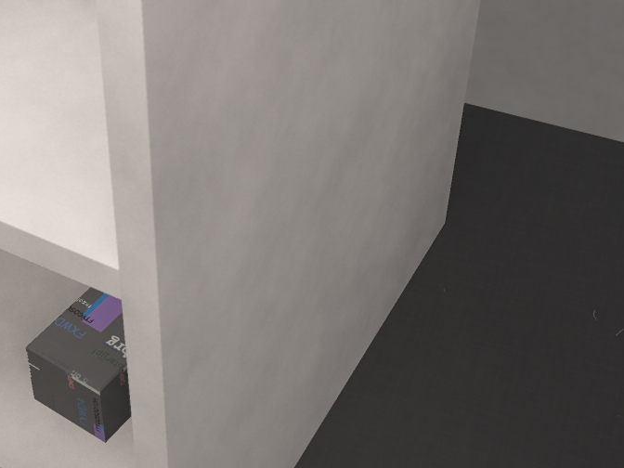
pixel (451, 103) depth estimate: 65.1 cm
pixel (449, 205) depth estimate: 74.4 cm
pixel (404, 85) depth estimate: 56.2 cm
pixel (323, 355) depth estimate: 59.8 cm
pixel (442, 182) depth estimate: 69.4 cm
